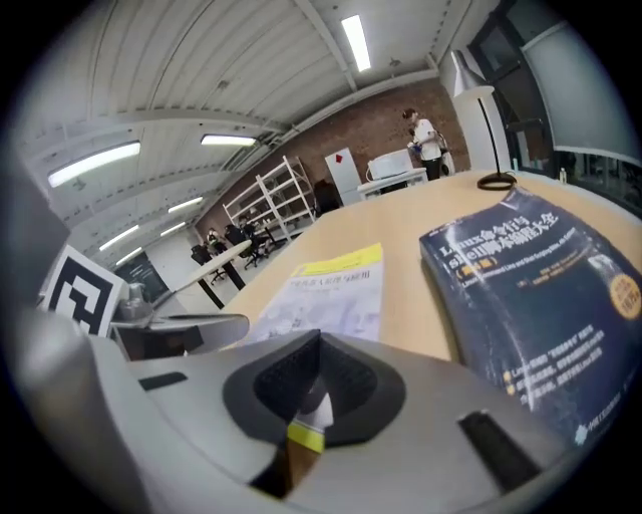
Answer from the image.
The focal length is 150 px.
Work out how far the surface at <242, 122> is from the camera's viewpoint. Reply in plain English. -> The range from the camera to the surface at <242, 122> is 6.6 ft.
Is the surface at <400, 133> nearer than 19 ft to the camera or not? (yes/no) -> yes
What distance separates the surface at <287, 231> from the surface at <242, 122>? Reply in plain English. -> The actual distance between the surface at <287, 231> and the surface at <242, 122> is close to 9.1 ft.
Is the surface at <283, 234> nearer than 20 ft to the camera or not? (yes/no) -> yes
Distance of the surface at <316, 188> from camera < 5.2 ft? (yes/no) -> no
